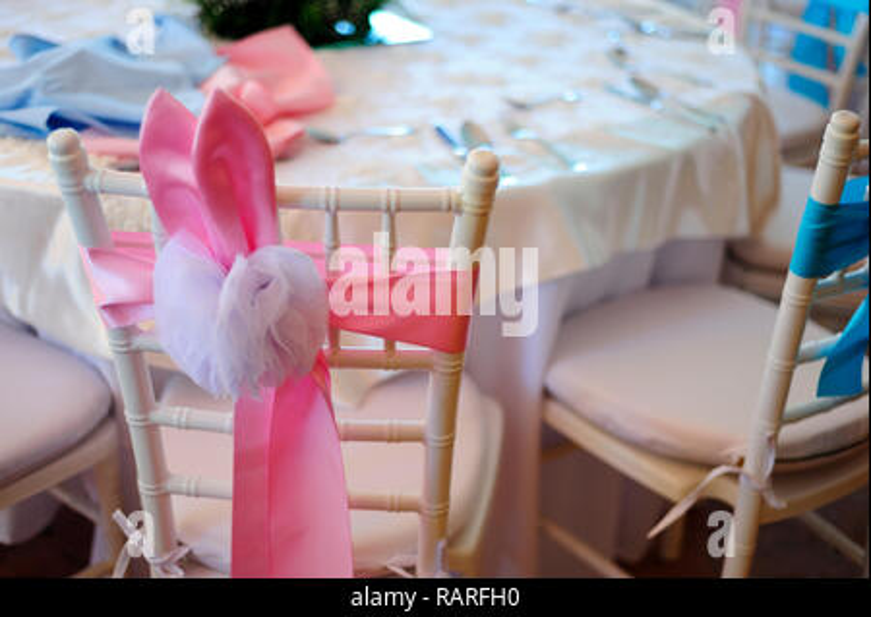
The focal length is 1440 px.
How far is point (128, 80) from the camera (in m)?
1.895
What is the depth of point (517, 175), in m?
1.831
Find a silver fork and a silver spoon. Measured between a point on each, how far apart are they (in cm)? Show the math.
Silver fork: pixel (540, 142), depth ~ 190.6 cm
Silver spoon: pixel (359, 132), depth ~ 193.0 cm
Gap in the image plane ~ 24.2 cm
Depth gap = 193.0 - 190.6 = 2.4 cm
Straight-line distance = sqrt(gap in the image plane**2 + depth gap**2) = sqrt(24.2**2 + 2.4**2) = 24.3 cm
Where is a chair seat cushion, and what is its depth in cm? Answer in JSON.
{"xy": [359, 470], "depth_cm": 177.9}
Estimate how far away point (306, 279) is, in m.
1.398
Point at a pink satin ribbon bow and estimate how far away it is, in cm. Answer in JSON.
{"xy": [293, 409], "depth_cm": 153.1}
